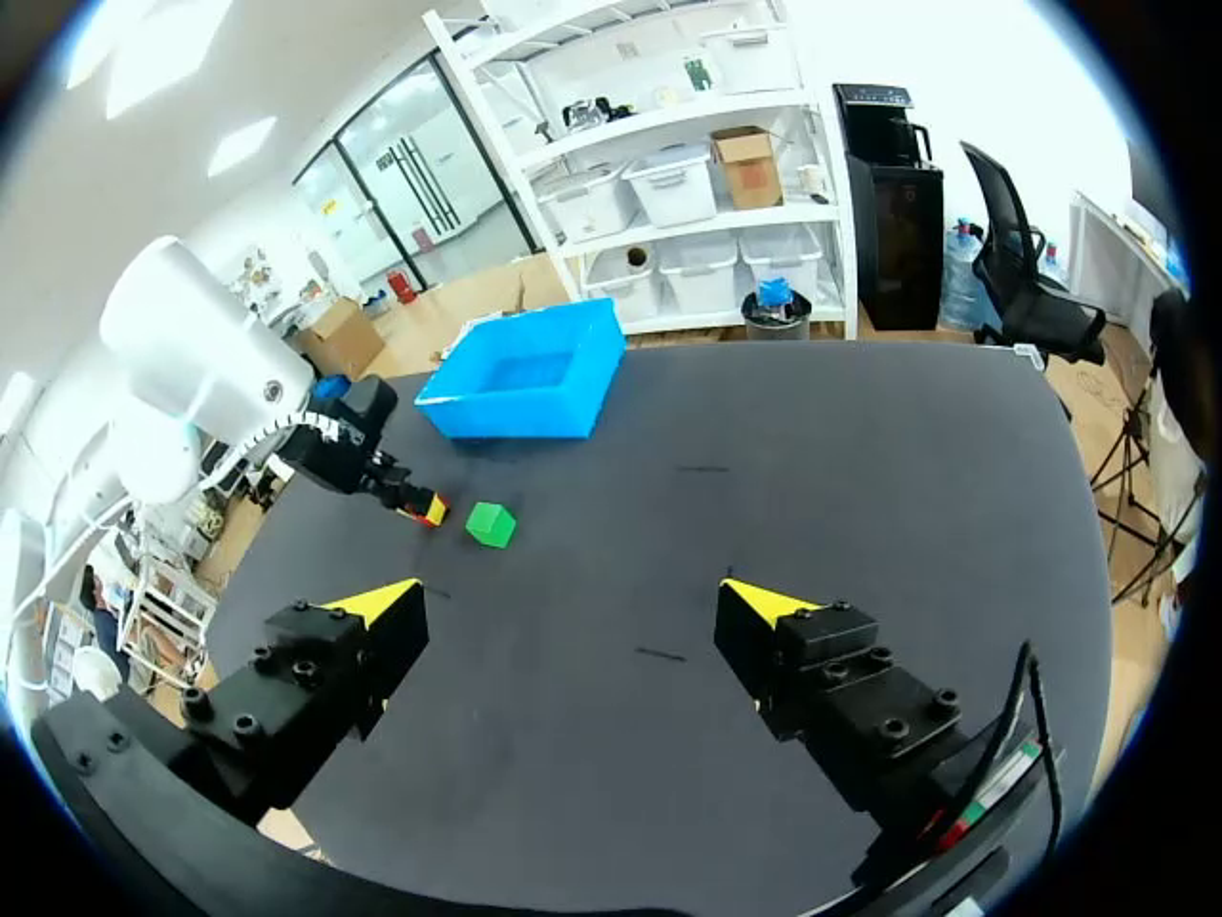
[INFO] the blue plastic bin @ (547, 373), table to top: 7.2 centimetres
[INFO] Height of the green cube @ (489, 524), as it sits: 2.7 centimetres
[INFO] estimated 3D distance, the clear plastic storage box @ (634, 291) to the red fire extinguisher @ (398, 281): 324.7 centimetres
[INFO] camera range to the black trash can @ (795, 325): 116.0 centimetres
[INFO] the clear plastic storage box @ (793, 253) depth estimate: 125.9 centimetres
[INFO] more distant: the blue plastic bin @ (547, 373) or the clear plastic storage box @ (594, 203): The clear plastic storage box
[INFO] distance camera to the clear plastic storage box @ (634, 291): 152.6 centimetres
